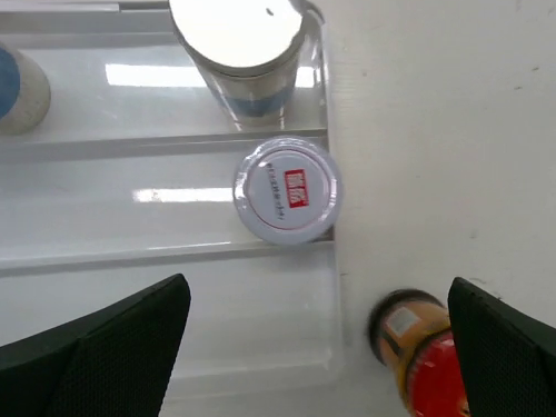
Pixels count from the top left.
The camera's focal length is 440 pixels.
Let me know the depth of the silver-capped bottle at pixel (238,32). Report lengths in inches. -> Its depth is about 7.1 in.
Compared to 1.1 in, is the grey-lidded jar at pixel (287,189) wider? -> Yes.
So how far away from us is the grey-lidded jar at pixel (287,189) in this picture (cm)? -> I'd say 24.1 cm.
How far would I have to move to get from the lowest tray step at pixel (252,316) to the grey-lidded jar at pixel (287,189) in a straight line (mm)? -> I get 139 mm.
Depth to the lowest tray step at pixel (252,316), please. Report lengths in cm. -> It's about 34.2 cm away.
